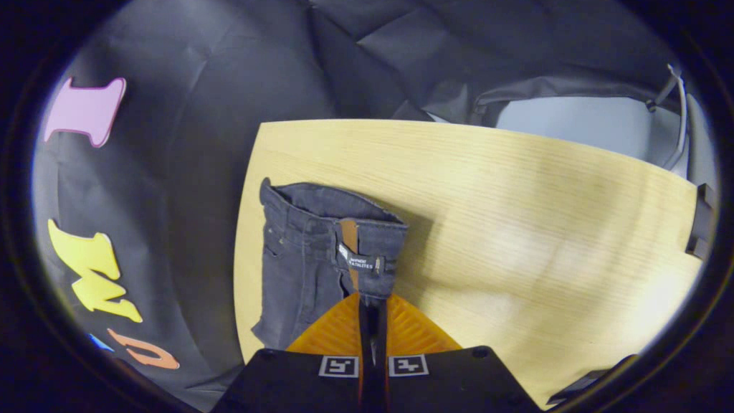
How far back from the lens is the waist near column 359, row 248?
0.151 m.

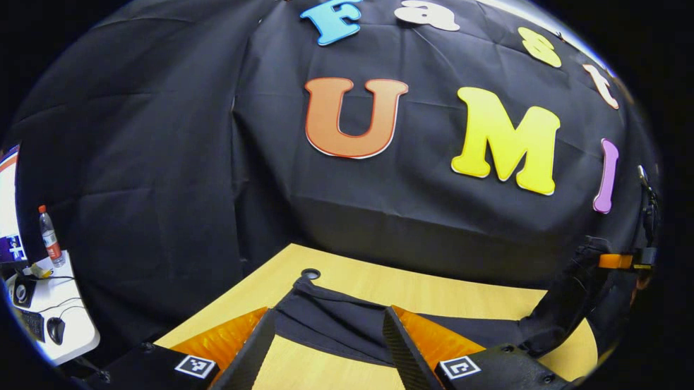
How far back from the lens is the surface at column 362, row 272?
0.581 m.

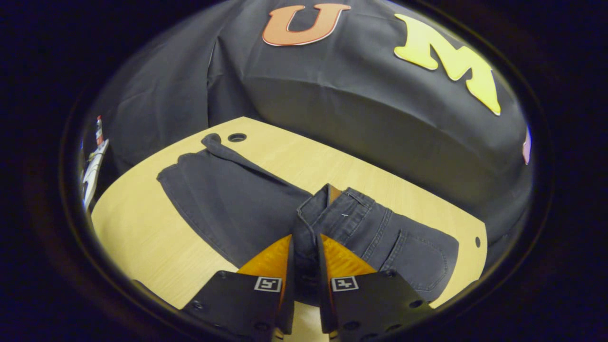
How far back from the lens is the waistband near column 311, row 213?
0.180 m.

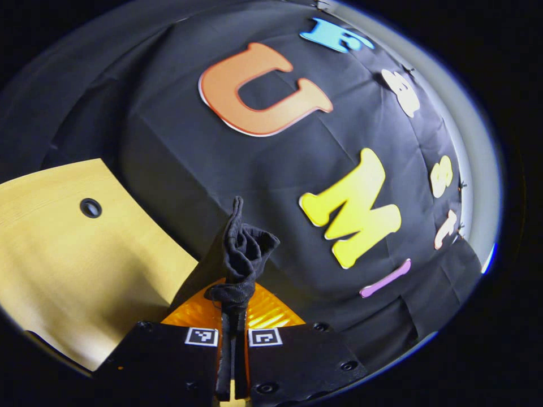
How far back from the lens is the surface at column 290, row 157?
0.411 m.

